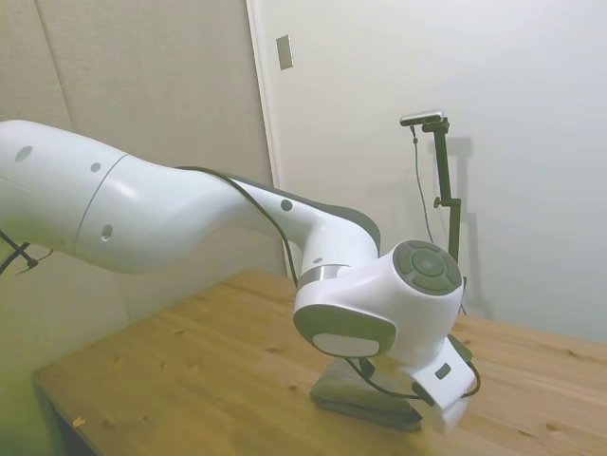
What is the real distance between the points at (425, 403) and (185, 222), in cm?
37.2
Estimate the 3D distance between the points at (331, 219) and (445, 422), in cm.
27.5
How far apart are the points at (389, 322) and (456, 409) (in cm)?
16.6
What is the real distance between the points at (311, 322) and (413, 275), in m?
0.113
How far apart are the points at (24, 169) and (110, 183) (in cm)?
6.6
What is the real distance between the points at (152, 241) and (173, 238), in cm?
1.9
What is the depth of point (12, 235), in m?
0.318
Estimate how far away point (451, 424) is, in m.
0.440
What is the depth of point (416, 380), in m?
0.429
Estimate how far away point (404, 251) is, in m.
0.370
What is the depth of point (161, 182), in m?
0.337
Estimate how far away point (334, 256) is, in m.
0.413
